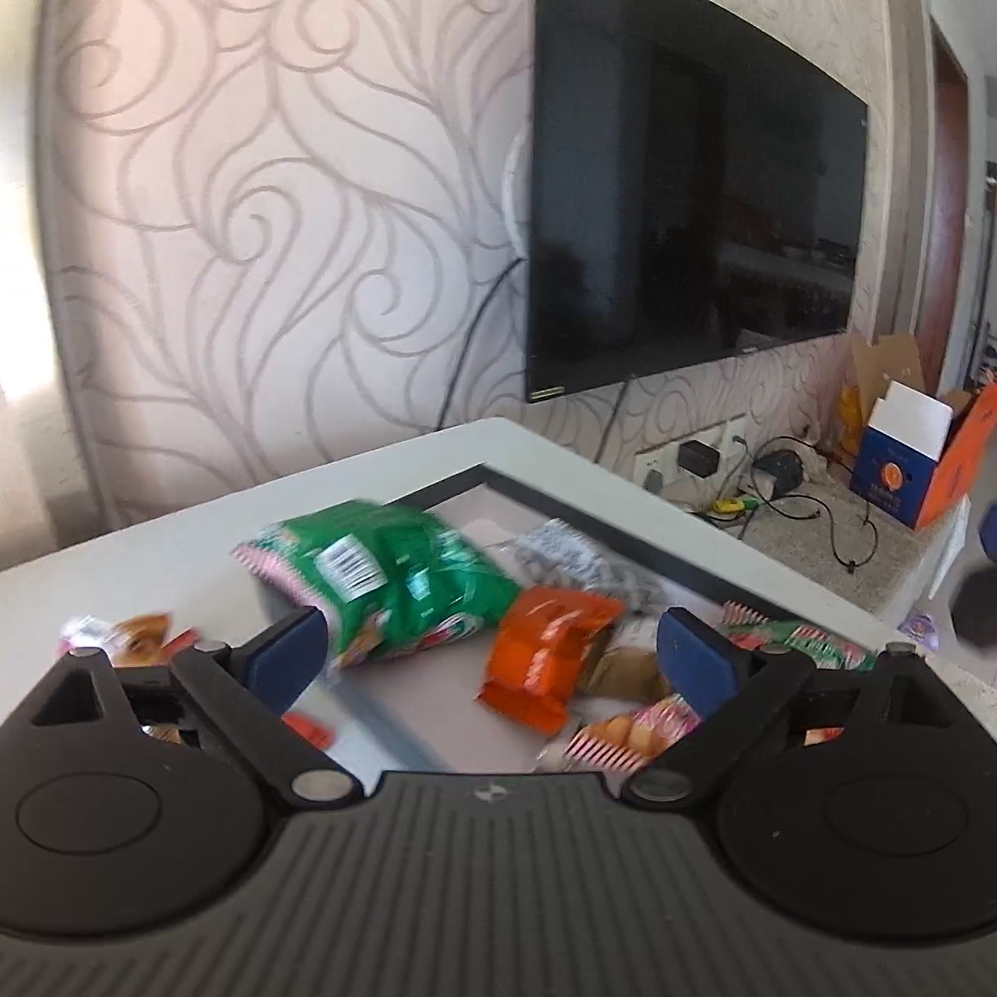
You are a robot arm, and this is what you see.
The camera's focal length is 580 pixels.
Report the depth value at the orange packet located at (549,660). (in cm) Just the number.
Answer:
22.7
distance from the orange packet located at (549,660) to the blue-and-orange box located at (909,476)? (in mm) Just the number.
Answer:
1179
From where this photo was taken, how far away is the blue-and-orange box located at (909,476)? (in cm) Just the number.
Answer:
100.8
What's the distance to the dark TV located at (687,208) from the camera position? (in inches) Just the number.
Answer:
25.4
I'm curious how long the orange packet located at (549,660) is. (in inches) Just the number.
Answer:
2.6
